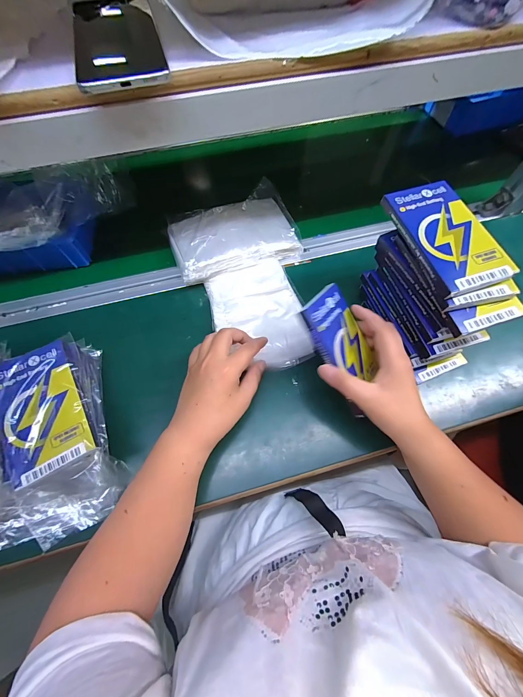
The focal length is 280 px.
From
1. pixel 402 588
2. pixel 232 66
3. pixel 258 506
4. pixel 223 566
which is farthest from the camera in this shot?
pixel 258 506

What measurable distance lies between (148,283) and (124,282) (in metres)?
0.034

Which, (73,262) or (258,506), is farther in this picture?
(73,262)

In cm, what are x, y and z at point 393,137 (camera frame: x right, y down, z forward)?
(32.6, -52.0, 70.2)

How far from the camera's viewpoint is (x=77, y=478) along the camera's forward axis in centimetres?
27.7

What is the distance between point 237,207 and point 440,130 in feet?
1.685

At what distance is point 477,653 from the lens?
15.6 centimetres

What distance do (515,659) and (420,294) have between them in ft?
0.945

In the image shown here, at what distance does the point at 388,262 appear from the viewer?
351mm

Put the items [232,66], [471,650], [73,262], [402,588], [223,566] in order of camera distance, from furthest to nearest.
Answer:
1. [73,262]
2. [223,566]
3. [232,66]
4. [402,588]
5. [471,650]

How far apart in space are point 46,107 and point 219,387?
28.6 centimetres

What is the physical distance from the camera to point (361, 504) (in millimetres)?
364

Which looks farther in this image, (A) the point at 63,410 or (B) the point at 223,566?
(B) the point at 223,566

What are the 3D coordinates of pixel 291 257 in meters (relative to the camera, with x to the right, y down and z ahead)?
(0.047, -0.145, 0.450)

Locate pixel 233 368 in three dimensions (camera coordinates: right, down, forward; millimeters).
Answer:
(-29, 21, 293)

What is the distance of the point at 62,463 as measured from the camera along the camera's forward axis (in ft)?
0.892

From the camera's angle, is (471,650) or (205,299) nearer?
(471,650)

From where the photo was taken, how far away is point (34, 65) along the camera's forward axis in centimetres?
25.2

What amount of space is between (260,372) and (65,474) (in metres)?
0.220

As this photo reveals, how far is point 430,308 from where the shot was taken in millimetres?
317

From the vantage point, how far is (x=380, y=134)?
71.9 cm

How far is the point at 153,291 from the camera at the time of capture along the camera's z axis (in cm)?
44.0

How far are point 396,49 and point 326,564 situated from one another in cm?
48.5
